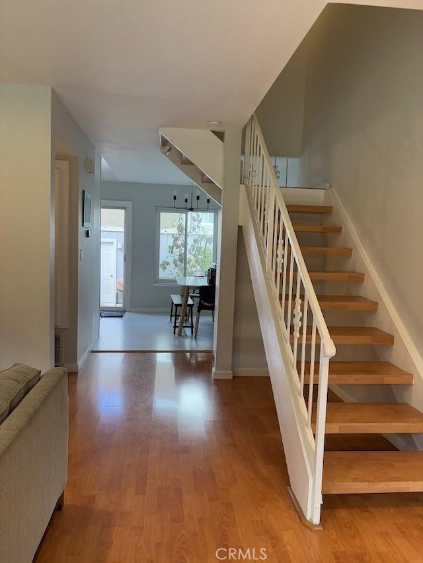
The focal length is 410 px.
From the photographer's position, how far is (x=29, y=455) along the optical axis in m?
1.42

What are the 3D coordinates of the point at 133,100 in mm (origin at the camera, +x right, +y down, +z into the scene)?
(-596, -1377, 3086)

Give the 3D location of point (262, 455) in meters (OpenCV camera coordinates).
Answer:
(0.32, 1.11, 2.59)

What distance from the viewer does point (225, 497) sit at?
6.99 feet

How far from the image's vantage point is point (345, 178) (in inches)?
145

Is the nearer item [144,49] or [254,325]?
[144,49]

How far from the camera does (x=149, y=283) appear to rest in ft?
26.2

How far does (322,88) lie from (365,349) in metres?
2.76

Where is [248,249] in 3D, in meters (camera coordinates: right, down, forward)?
(0.33, -0.29, 3.62)

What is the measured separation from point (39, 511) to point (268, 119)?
4.63 m

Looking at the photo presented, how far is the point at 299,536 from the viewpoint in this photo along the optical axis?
1854mm

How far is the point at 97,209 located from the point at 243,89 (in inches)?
107

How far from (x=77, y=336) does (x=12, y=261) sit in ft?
4.21

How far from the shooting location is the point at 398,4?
1842 millimetres

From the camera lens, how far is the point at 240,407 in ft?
11.0

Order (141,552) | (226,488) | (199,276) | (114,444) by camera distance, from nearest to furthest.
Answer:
1. (141,552)
2. (226,488)
3. (114,444)
4. (199,276)

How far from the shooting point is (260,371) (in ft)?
13.8

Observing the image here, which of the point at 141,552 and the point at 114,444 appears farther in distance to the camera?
the point at 114,444

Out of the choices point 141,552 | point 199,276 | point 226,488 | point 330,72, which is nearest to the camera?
point 141,552

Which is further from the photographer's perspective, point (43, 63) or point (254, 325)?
point (254, 325)

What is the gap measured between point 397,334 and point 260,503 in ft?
4.55

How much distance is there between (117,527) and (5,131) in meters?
2.64

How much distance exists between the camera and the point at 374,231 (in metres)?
3.11
